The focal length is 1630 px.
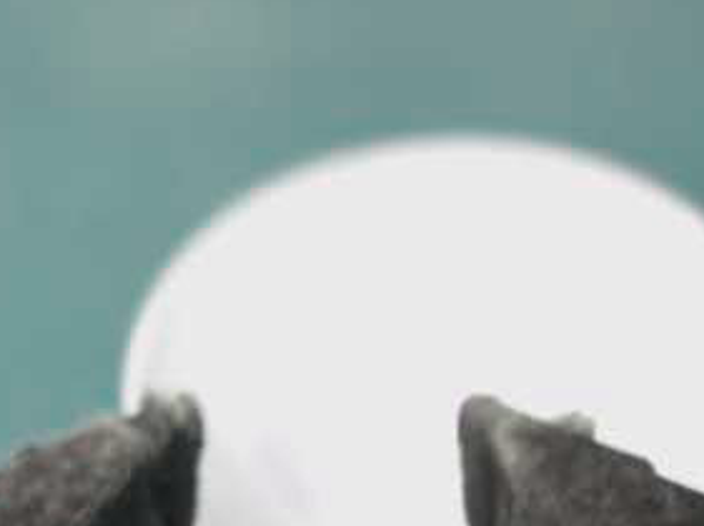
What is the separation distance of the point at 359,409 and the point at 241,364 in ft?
0.113

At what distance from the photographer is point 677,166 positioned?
52.1 cm

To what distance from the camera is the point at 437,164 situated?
436 mm

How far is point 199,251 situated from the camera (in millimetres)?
415

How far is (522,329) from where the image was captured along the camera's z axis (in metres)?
0.442

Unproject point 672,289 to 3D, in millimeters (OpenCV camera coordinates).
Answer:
(81, 7, 412)

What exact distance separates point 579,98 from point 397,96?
61 mm

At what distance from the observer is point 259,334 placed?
43.1cm

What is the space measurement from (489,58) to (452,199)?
139mm

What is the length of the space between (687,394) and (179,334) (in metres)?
0.128

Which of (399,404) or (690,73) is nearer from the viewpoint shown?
(399,404)

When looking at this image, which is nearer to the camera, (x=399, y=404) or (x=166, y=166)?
(x=399, y=404)

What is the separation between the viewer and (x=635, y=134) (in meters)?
0.533

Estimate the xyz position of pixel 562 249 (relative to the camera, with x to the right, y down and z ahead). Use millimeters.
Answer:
(56, -4, 433)

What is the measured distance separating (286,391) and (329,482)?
0.029 meters

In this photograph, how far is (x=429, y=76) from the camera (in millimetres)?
561

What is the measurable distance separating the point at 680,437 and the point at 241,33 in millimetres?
253

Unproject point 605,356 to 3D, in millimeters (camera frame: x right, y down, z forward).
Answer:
(67, 25, 428)

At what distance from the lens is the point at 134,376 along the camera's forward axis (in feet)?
1.291

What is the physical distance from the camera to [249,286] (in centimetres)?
42.7

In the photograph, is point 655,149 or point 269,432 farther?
point 655,149
